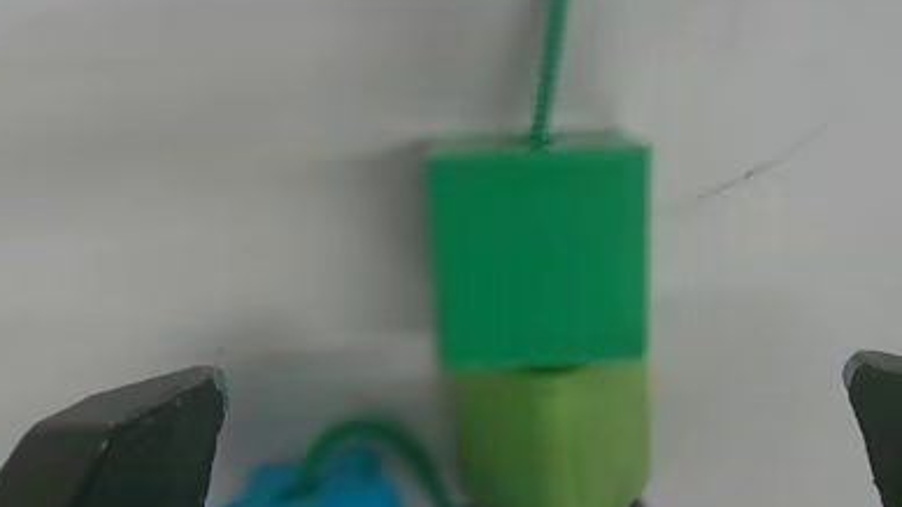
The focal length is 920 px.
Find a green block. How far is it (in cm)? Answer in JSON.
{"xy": [535, 226], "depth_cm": 11.4}
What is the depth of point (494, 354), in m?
0.120
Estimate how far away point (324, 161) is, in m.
0.142
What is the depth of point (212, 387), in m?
0.100
